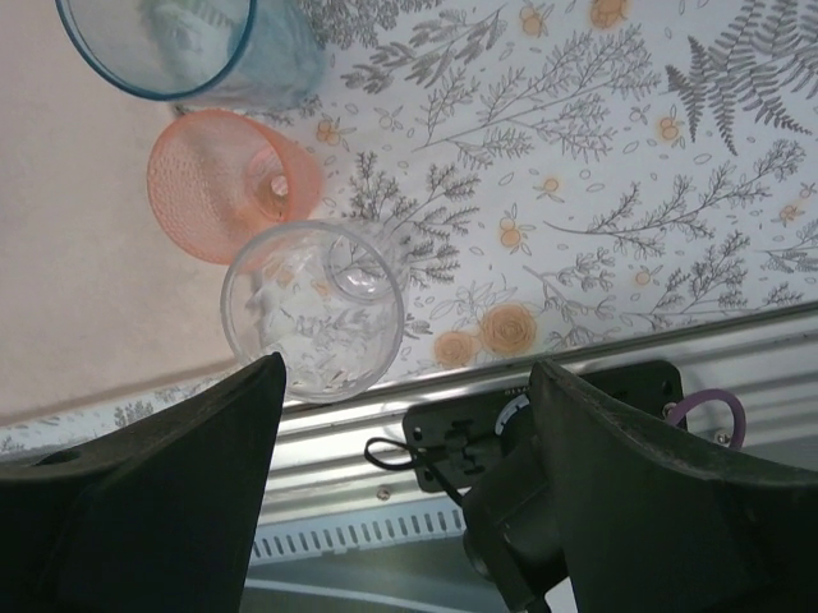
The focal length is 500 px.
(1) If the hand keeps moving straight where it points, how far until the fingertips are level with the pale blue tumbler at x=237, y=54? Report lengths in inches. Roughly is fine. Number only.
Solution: 5
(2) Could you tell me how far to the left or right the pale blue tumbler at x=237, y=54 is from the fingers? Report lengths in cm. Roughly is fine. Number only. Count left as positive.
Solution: +7
